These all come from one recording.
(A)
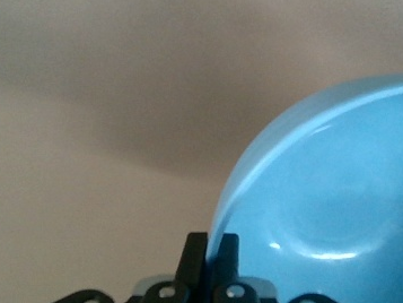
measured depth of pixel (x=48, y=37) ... 30.7 cm.
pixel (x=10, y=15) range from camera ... 30.3 cm.
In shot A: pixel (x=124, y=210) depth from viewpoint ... 36.6 cm.
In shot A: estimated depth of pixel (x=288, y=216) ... 19.3 cm.
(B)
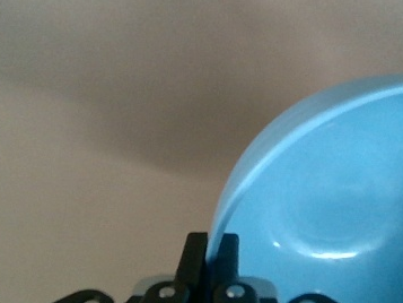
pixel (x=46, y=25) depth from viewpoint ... 30.0 cm.
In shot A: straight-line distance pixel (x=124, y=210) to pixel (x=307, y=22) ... 20.6 cm.
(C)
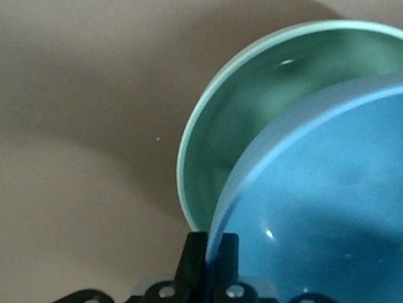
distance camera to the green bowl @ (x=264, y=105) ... 21.9 cm.
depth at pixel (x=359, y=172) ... 18.6 cm.
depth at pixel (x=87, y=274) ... 28.2 cm.
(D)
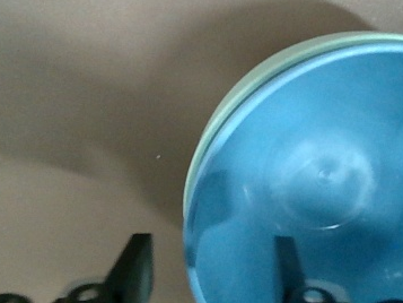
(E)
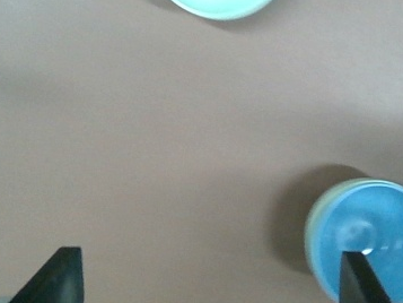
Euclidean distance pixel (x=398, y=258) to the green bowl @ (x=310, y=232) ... 10.8 cm.
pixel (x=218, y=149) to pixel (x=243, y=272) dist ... 15.0 cm.
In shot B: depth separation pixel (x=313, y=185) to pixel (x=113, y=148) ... 14.9 cm.
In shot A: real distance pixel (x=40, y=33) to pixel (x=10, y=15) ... 2.2 cm.
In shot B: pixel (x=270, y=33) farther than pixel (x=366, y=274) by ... 8.5 cm.
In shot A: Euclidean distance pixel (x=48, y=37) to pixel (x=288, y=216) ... 21.3 cm.
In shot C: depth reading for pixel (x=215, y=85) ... 17.7 cm.
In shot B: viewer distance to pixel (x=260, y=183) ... 18.2 cm.
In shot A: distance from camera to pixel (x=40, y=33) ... 30.6 cm.
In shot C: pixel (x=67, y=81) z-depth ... 22.4 cm.
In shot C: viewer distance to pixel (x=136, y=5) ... 20.6 cm.
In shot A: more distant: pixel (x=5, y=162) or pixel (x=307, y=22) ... Pixel (x=5, y=162).
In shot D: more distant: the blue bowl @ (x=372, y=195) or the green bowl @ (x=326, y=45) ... The blue bowl.
